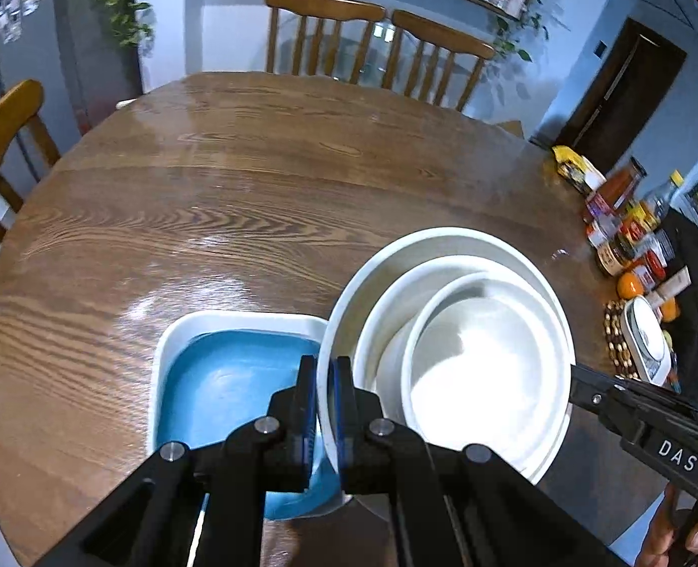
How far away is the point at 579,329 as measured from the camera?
0.336 m

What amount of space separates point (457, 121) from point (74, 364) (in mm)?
720

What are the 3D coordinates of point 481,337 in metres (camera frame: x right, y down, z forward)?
(0.064, 0.026, 0.138)

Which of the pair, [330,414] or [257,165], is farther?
[257,165]

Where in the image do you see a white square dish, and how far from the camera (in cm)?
(166, 341), 19.2 cm

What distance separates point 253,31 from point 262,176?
119.6 centimetres

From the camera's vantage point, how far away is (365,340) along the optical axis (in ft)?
0.397

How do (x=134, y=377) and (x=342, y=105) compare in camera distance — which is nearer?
(x=134, y=377)

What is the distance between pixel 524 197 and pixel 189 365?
0.540 meters

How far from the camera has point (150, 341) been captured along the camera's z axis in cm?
21.3

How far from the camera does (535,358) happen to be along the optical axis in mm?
131

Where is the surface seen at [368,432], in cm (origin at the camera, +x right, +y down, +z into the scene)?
(0.6, 4.0, 7.7)

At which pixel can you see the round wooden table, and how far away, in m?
(231, 201), 0.307 m

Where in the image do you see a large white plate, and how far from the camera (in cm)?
[432, 240], 13.6 cm

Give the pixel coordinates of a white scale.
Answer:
[646,341]

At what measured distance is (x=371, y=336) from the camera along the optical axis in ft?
0.399

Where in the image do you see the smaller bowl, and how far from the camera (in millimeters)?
[483,361], 137 millimeters

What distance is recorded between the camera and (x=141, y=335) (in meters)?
0.213

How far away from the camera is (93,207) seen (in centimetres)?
26.2

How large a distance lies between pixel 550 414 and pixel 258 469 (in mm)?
129

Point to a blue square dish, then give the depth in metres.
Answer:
(231, 376), 0.204 metres

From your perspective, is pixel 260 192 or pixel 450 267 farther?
pixel 260 192

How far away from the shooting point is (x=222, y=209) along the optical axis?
29.8 cm
